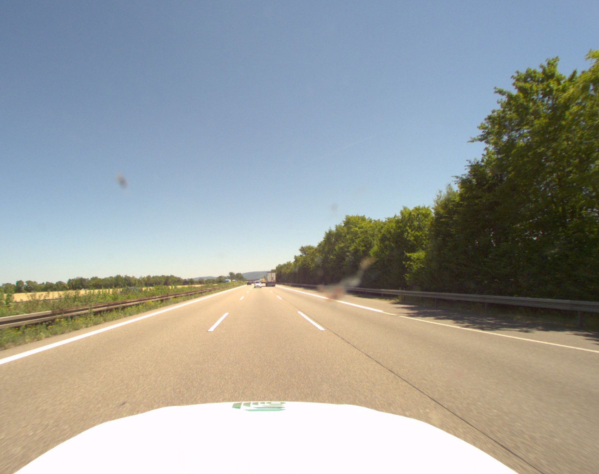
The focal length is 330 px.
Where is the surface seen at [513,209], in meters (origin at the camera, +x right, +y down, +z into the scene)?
(8.36, -0.94, 14.61)

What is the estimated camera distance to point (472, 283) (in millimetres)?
17435

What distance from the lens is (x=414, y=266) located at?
82.3 feet

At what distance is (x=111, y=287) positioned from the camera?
653 inches

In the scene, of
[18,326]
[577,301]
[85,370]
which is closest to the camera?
[85,370]

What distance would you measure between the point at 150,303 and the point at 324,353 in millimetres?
14547

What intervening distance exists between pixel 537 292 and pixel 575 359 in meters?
8.61

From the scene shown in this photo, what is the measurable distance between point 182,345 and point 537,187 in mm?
14756

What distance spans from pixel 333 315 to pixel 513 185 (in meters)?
8.65

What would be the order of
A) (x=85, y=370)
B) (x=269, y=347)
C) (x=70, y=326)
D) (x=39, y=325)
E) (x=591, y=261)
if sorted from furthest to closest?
(x=591, y=261), (x=70, y=326), (x=39, y=325), (x=269, y=347), (x=85, y=370)

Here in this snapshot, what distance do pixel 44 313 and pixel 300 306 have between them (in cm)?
1271

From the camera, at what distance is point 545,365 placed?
19.4 feet

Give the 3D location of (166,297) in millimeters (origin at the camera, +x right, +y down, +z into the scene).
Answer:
(-9647, 4280, 22240)

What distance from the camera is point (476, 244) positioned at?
17822 millimetres

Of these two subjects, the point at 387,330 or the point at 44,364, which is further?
the point at 387,330

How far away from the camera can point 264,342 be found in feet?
25.6

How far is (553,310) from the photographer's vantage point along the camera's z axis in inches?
536

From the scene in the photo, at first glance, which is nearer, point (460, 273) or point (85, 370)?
point (85, 370)

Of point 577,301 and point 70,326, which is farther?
point 577,301

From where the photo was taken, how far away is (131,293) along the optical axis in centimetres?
1858

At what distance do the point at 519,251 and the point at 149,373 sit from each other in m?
15.6

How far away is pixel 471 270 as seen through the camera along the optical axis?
57.5 feet

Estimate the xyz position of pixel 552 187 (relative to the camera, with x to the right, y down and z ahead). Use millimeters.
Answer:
(9165, -1667, 13886)
